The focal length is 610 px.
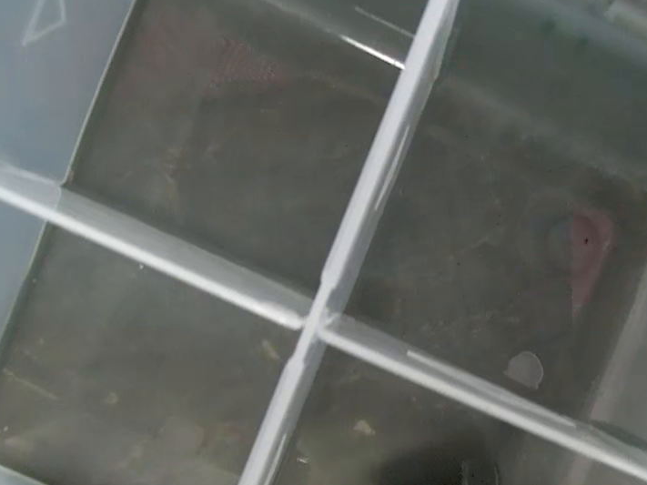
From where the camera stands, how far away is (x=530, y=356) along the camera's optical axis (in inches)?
5.78

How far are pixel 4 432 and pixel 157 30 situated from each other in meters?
0.098

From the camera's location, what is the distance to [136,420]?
0.155 meters

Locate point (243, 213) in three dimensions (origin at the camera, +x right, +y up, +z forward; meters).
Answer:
(-0.018, 0.006, 0.157)

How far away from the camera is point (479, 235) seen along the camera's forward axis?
0.151 meters

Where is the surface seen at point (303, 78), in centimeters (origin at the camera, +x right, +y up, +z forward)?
(-0.3, 3.6, 15.8)

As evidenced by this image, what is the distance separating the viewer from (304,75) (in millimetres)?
158

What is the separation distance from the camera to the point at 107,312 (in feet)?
0.518

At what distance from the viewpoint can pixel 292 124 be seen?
0.158 meters

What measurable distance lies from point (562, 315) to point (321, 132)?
7.4 centimetres

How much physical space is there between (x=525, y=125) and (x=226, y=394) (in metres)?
0.097

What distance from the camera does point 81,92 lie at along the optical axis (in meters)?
0.155

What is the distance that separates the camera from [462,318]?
0.149 m

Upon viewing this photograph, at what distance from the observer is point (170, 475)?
15.2 cm

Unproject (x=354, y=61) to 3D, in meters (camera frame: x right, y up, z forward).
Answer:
(0.009, 0.040, 0.157)

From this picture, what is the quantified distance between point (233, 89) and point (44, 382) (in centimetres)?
8.1
